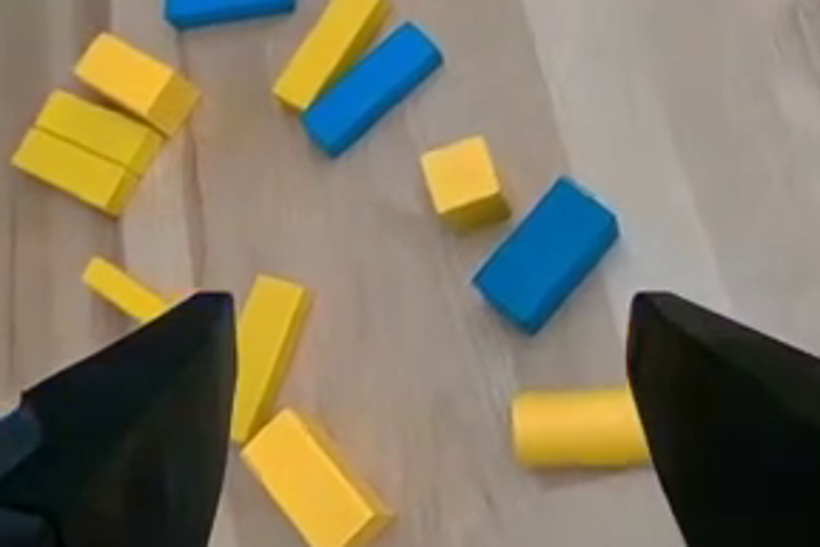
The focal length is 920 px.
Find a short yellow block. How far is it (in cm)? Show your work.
Location: (129, 75)
Endpoints: (85, 49), (187, 112)
Size in pixels = √((187 - 85)² + (112 - 49)²) = 120 px
Real size ≈ 6.8 cm
Depth = focal length · real size / size in pixels = 920 · 6.8 / 120 = 52.1 cm
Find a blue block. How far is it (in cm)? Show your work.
Location: (533, 272)
Endpoints: (501, 308), (596, 199)
Size in pixels = √((596 - 501)² + (308 - 199)²) = 145 px
Real size ≈ 6.1 cm
Depth = focal length · real size / size in pixels = 920 · 6.1 / 145 = 38.7 cm
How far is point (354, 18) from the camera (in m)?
0.48
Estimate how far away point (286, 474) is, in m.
0.39
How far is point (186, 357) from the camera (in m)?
0.08
